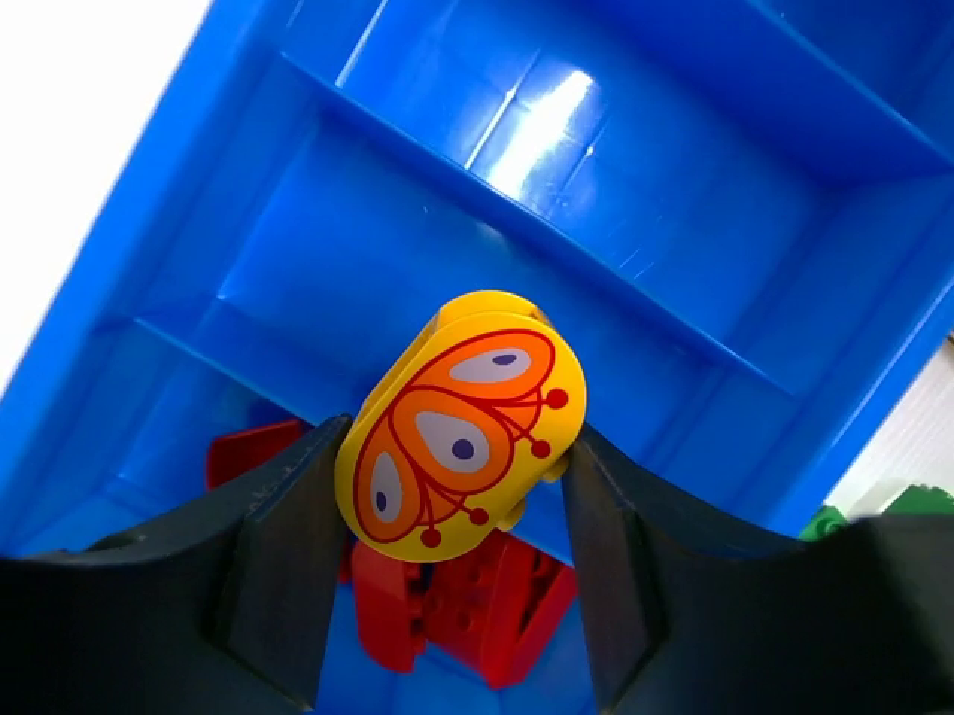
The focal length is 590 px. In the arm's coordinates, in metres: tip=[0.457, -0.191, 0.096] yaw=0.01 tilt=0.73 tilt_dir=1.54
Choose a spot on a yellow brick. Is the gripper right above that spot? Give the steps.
Yellow brick: pixel (464, 425)
Going straight down, the gripper lands at: (456, 430)
Error right in the picture ≈ 0.002 m
Error up in the picture ≈ 0.009 m
Picture right, in the arm's axes = (cos(yaw), sin(yaw)) = (cos(0.01), sin(0.01)) = (1.000, 0.010)
Picture up, in the arm's axes = (-sin(yaw), cos(yaw)) = (-0.010, 1.000)
Move = error right × picture right + error up × picture up = 0.002 × (1.000, 0.010) + 0.009 × (-0.010, 1.000) = (0.002, 0.009) m
Goal = tip + move = (0.457, -0.191) + (0.002, 0.009) = (0.459, -0.182) m
Length of the move = √(0.002² + 0.009²) = 0.009 m
Lined up (within 0.02 m)? 0.009 < 0.02, so yes
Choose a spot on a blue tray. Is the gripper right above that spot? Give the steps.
Blue tray: pixel (641, 194)
Going straight down, the gripper lands at: (456, 430)
Error right in the picture ≈ 0.071 m
Error up in the picture ≈ 0.069 m
Picture right, in the arm's axes = (cos(yaw), sin(yaw)) = (cos(0.01), sin(0.01)) = (1.000, 0.010)
Picture up, in the arm's axes = (-sin(yaw), cos(yaw)) = (-0.010, 1.000)
Move = error right × picture right + error up × picture up = 0.071 × (1.000, 0.010) + 0.069 × (-0.010, 1.000) = (0.070, 0.070) m
Goal = tip + move = (0.457, -0.191) + (0.070, 0.070) = (0.527, -0.121) m
Length of the move = √(0.070² + 0.070²) = 0.099 m
Lined up (within 0.02 m)? 0.099 ≥ 0.02, so no
